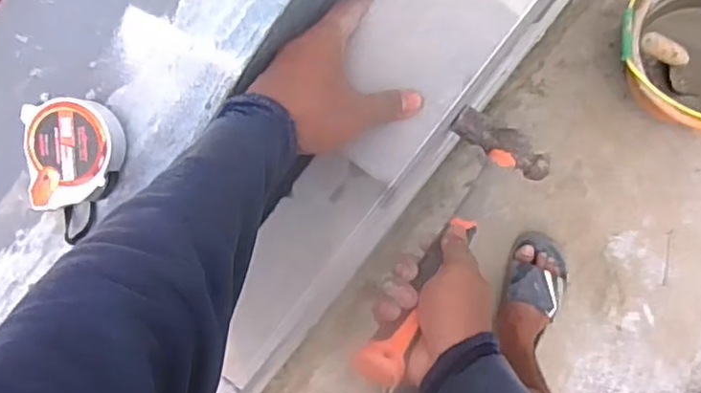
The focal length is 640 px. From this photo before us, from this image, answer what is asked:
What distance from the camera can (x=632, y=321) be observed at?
1.32 m

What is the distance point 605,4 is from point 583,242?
0.47 metres

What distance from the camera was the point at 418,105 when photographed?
1.634ft

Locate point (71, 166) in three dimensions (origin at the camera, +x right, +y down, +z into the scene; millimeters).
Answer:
(-193, -20, 435)

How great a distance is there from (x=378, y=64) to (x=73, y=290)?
291 mm

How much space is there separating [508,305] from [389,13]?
89.9cm

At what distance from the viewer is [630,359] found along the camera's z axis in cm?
132.0

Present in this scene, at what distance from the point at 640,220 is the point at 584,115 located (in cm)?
23.8

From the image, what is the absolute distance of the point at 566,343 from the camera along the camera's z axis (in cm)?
133.1

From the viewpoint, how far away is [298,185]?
0.73 meters

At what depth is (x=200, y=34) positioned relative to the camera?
462 millimetres

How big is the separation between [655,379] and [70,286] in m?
1.29

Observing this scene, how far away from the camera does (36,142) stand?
1.424ft

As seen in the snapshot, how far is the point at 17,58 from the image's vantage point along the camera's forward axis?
51.4cm

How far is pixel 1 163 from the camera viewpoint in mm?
522

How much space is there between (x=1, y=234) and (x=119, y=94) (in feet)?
0.47

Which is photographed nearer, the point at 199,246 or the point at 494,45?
the point at 199,246

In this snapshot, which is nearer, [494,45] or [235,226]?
[235,226]

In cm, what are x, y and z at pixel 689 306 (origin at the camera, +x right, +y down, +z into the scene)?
(67.1, 22.1, 130.6)

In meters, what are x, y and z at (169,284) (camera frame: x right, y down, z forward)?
(-0.095, 0.047, 0.332)
